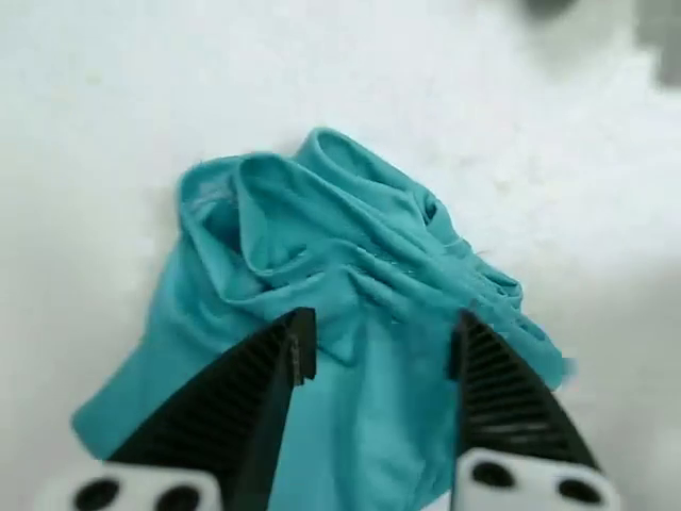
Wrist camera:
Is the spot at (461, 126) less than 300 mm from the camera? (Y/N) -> Y
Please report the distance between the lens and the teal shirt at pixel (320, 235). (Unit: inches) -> 7.3 in
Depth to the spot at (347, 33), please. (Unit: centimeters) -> 19.6 cm
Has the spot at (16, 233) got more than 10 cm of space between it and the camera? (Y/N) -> Y
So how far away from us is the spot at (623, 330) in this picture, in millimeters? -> 197 mm
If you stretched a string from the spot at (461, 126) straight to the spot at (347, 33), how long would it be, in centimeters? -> 5.9 cm
